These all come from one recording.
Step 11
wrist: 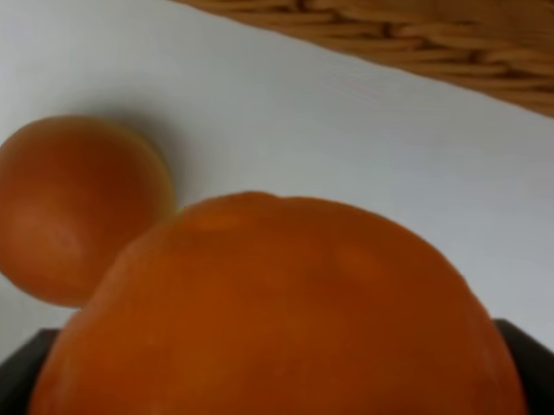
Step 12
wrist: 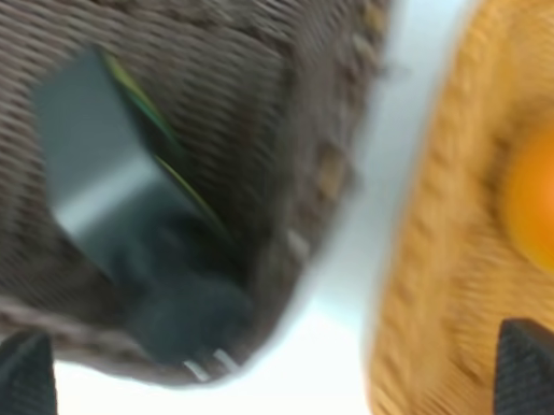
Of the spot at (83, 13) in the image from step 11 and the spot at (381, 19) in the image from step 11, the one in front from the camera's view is the spot at (381, 19) in the image from step 11.
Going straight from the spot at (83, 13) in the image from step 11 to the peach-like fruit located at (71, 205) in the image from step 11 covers 0.084 m.
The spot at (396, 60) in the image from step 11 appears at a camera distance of 0.183 m.
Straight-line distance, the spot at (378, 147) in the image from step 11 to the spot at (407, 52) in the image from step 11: 0.074 m.
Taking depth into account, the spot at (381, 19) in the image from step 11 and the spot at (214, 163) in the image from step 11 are 0.097 m apart.
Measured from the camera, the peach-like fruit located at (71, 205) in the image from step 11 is 0.200 m away.
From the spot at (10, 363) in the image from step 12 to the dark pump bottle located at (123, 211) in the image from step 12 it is 0.115 m.
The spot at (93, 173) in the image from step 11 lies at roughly 0.204 m from the camera.
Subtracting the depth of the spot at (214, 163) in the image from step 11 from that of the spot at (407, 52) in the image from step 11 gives -0.071 m.
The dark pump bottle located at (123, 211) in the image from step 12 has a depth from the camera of 0.212 m.
